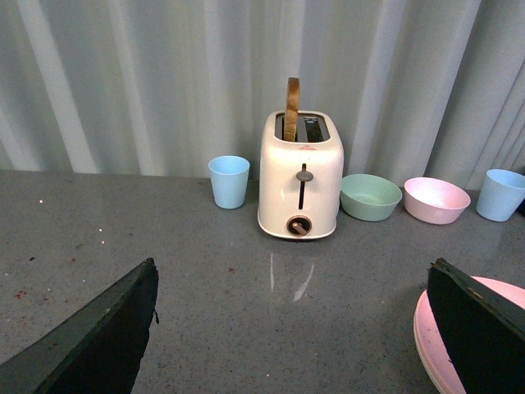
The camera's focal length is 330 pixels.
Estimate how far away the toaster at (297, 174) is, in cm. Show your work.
True size ≈ 12.5 cm
Endpoints: (260, 173), (341, 177)
Size in the image = √((341 − 260)² + (177 − 173)²) = 81 px
Distance from the camera = focal length × true size / size in the image = 330 × 12.5 / 81 = 50.9 cm
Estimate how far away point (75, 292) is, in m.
0.449
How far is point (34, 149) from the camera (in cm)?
73.5
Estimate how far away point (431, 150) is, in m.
0.714
